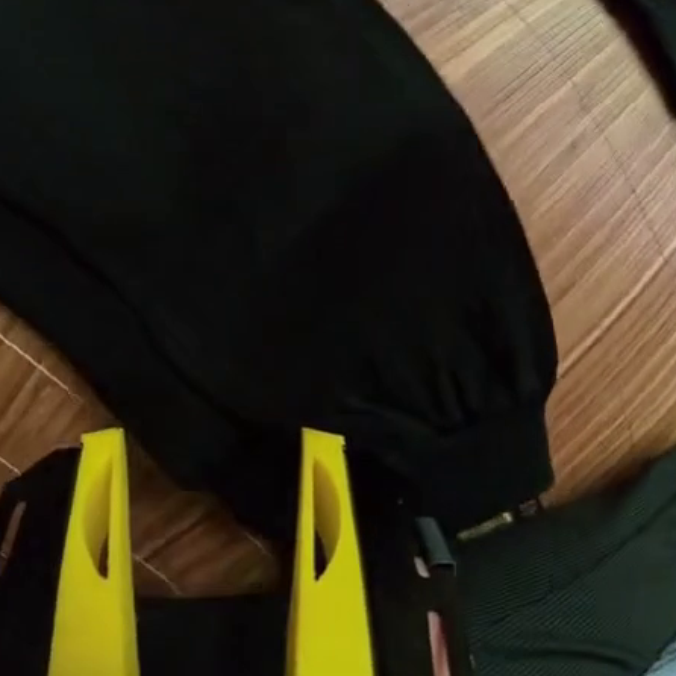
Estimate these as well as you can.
What's the range from the camera to the surface at column 244, row 311, in inches? No need to be exact.
That's 7in.
Say which is nearer to the lens: the surface at column 422, row 378 or the surface at column 117, row 282.
Closer: the surface at column 117, row 282
Checking: how far is the surface at column 21, row 196 from my camera right now, in inches? No need to be exact.
5in from the camera.
